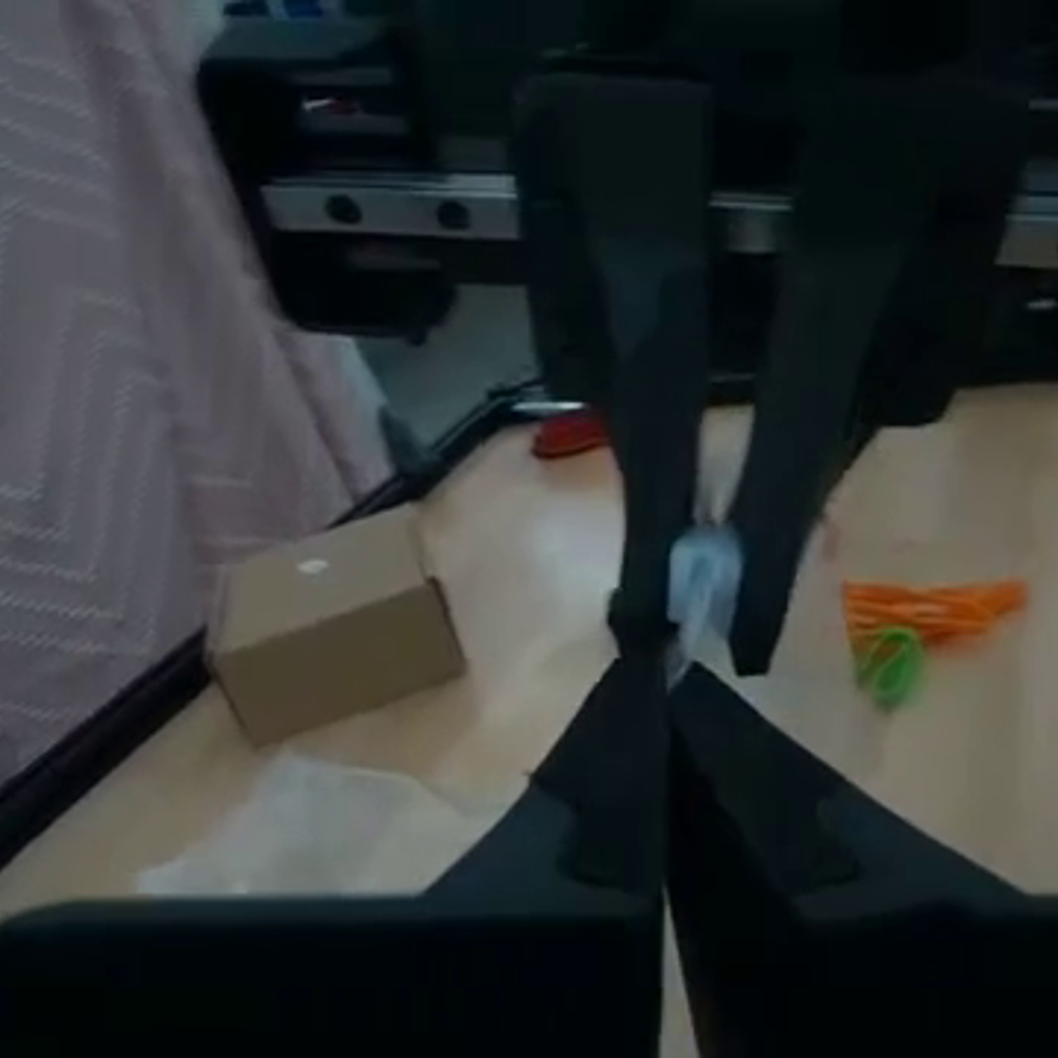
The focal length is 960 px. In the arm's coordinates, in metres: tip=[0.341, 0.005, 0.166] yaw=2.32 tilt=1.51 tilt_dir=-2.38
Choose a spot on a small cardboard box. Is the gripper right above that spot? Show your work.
Small cardboard box: pixel (330, 621)
Going straight down, the gripper lands at: (670, 703)
Gap right in the image ≈ -0.144 m
Gap up in the image ≈ 0.275 m
Image right, in the arm's axes = (cos(yaw), sin(yaw)) = (cos(2.32), sin(2.32)) = (-0.681, 0.732)
Image up, in the arm's axes = (-sin(yaw), cos(yaw)) = (-0.732, -0.681)
Move = gap right × image right + gap up × image up = -0.144 × (-0.681, 0.732) + 0.275 × (-0.732, -0.681) = (-0.103, -0.293) m
Target = tip + move = (0.341, 0.005) + (-0.103, -0.293) = (0.238, -0.288) m
Length of the move = √((-0.103)² + (-0.293)²) = 0.311 m
Lined up (within 0.02 m)? 0.311 ≥ 0.02, so no
